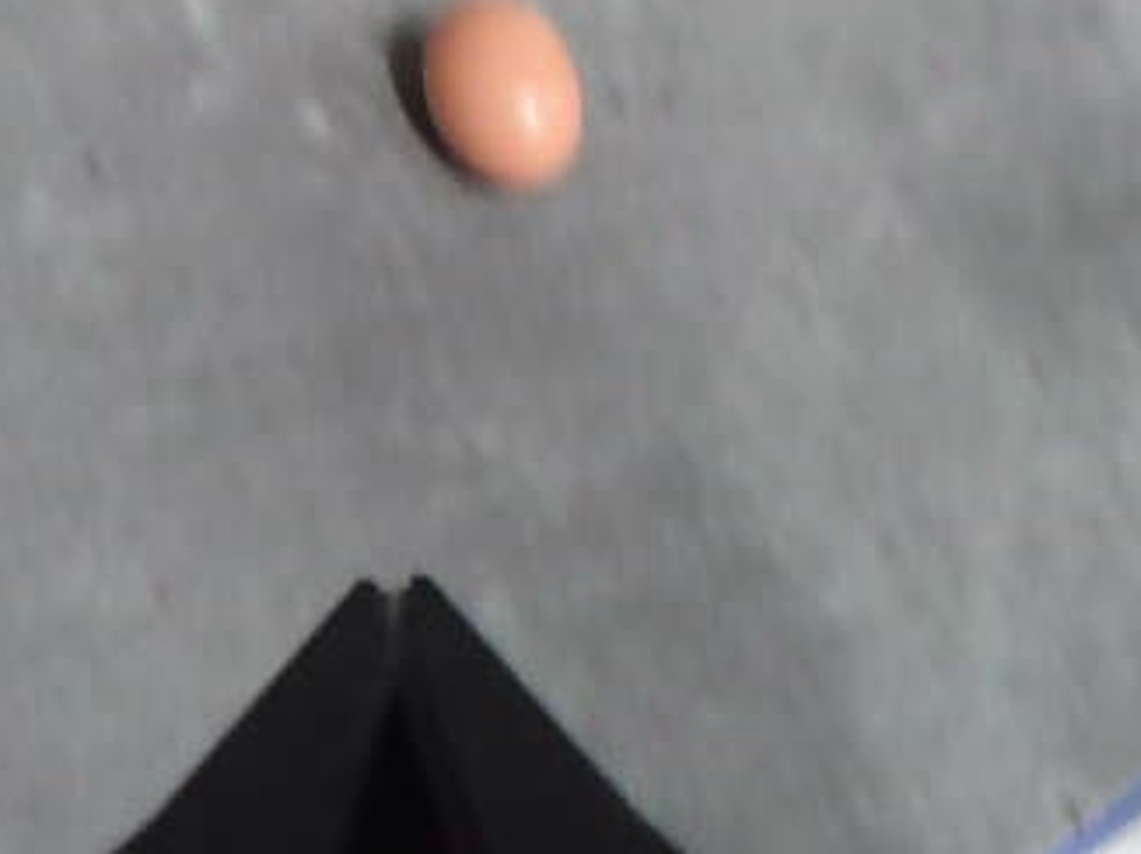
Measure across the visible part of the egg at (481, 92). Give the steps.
Real size ~ 4.4 cm
Opposite edges: (427, 97), (580, 84)
Apparent size = sqrt((580 - 427)**2 + (97 - 84)**2) = 154 px
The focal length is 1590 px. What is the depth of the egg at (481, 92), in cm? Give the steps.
Distance = focal length * real size / apparent size = 1590 * 4.4 / 154 = 45.4 cm
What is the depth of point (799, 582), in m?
0.449
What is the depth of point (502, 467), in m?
0.415
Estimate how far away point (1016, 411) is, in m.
0.543
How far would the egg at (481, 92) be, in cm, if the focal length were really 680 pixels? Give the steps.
Distance = focal length * real size / apparent size = 680 * 4.4 / 154 = 19.4 cm
